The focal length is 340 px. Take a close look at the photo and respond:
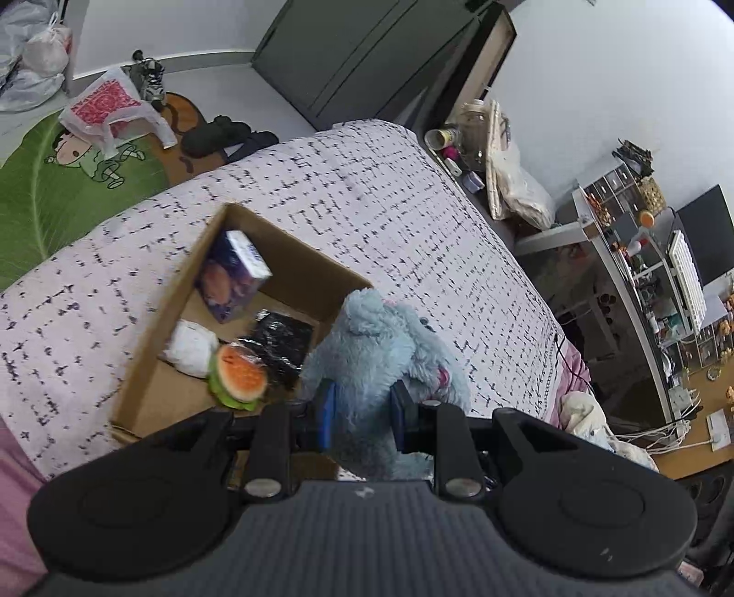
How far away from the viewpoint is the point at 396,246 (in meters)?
0.496

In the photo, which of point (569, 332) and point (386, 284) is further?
point (569, 332)

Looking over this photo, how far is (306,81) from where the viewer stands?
122.9cm

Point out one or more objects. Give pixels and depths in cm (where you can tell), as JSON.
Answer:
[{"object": "cardboard box", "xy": [162, 330]}, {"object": "burger-shaped toy", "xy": [239, 378], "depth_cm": 26.2}, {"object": "green floor mat", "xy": [50, 183]}, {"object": "bed", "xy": [413, 220], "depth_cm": 56.3}]

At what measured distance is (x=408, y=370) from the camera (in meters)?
0.149

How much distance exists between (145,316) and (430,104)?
2.690 feet

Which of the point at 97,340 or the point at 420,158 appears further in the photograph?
the point at 420,158

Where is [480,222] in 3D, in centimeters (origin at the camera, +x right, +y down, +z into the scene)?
(26.4, -19.1, 72.5)

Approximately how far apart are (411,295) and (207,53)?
135.4 centimetres

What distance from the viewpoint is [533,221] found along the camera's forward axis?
860 millimetres

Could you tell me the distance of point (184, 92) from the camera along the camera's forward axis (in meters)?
0.962

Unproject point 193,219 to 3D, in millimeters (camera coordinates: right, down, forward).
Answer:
(-178, -91, 317)

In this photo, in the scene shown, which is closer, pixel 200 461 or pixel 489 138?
pixel 200 461

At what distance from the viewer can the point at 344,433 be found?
13.6 cm

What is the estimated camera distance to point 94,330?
21.7 cm

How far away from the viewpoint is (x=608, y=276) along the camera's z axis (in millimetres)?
946

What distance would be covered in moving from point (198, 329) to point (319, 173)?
11.91 inches

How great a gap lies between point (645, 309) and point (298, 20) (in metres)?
1.778
